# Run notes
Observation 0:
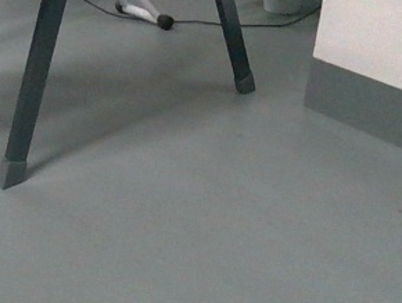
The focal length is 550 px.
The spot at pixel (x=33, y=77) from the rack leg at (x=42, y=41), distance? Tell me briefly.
Best guess: 66 millimetres.
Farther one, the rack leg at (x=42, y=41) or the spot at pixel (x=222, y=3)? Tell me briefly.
The spot at pixel (x=222, y=3), I'd say.
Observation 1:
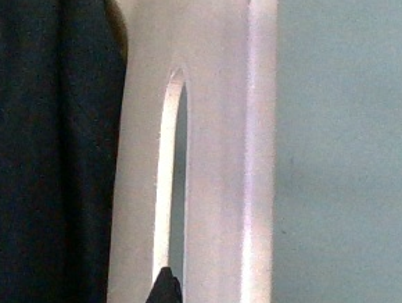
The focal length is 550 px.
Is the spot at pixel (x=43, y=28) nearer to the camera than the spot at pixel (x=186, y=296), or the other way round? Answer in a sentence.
That would be the spot at pixel (x=186, y=296).
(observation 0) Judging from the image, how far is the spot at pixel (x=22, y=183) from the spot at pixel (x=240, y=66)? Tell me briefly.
608 millimetres or so.
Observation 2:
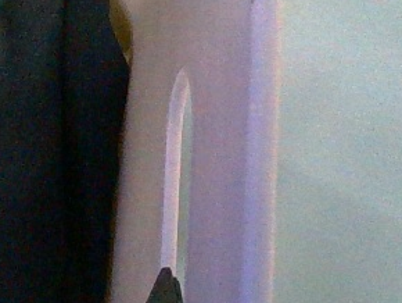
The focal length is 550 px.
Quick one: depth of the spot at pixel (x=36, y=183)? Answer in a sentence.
I'd say 187 millimetres.
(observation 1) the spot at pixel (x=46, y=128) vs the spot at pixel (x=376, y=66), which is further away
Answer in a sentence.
The farther one is the spot at pixel (x=376, y=66).
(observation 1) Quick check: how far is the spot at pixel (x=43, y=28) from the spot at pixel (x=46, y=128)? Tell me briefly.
Close to 36 millimetres.
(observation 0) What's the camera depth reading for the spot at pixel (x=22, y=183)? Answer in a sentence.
I'd estimate 995 millimetres.
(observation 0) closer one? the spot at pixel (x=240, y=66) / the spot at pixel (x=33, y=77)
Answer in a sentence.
It's the spot at pixel (x=33, y=77).
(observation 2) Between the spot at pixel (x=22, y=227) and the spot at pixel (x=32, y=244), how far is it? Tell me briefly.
Straight line: 7 millimetres.
